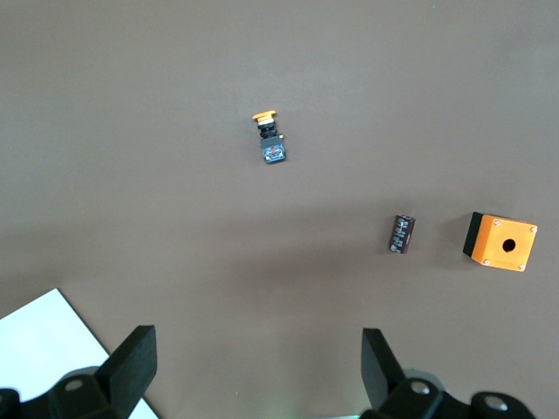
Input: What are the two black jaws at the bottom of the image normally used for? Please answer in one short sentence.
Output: They are normally used for grasping and holding objects.
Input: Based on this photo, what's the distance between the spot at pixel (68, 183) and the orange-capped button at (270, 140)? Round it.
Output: 37 centimeters
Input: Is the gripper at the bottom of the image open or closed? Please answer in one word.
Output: Open
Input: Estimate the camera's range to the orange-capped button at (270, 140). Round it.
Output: Looks like 57 centimeters.
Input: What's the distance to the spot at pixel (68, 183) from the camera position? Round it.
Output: That's 62 centimeters.
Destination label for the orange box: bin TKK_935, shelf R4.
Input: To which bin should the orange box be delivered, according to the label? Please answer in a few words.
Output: Bin TKK_935
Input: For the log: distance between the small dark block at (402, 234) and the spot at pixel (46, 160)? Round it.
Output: Estimated: 62 centimeters.
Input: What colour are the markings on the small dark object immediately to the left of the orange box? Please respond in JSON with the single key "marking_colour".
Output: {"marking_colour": "white"}
